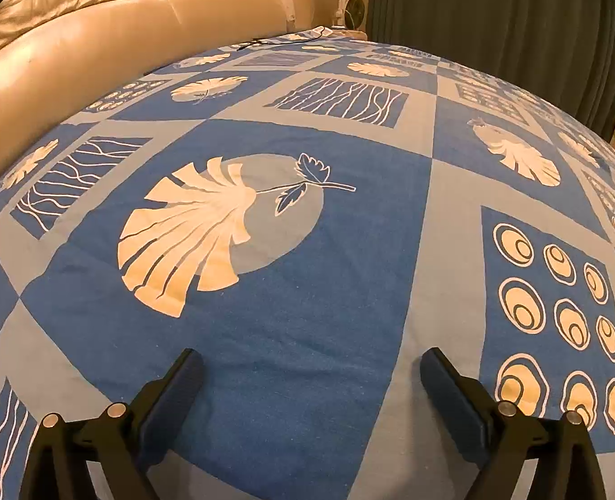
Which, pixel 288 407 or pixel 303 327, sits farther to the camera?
pixel 303 327

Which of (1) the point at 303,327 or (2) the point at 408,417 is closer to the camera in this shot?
(2) the point at 408,417

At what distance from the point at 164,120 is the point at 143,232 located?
0.207 meters

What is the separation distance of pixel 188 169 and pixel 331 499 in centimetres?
21.9

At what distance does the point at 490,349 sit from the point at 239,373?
0.111 metres

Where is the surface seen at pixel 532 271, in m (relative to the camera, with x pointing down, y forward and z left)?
(0.010, 0.130, -0.141)

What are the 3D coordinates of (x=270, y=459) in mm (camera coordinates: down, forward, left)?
(72, 75, 13)

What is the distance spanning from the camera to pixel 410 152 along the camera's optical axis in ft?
0.695

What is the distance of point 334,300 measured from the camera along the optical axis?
119 mm

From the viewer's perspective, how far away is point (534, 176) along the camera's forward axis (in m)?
0.213

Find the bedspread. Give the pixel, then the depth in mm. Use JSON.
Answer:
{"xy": [293, 316], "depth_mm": 114}

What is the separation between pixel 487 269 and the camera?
0.429ft

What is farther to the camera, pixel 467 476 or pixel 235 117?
pixel 235 117

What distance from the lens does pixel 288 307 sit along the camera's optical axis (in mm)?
117

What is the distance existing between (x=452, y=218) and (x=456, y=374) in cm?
10.9

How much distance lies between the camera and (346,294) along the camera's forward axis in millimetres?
121

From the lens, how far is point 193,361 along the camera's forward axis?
0.091 m

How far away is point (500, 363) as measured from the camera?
95 mm
